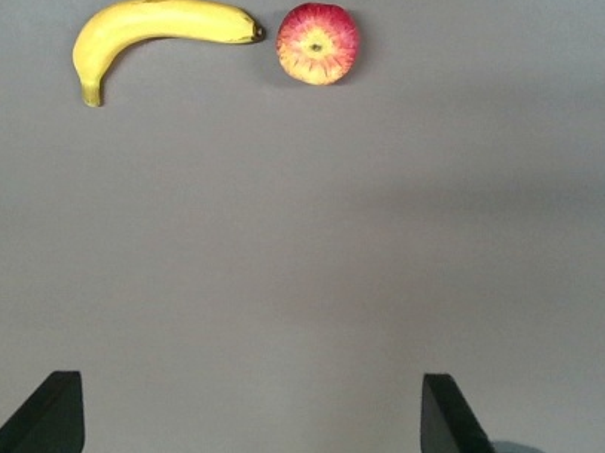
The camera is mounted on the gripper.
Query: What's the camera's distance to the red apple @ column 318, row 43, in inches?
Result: 19.4 in
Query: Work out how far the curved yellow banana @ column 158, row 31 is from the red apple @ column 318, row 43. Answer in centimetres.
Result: 15.5 cm
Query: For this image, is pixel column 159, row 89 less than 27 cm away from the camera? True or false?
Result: false
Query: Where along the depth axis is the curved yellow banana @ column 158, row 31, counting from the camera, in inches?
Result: 20.7 in
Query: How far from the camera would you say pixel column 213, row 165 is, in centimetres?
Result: 59.9 cm
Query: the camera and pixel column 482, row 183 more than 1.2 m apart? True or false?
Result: false
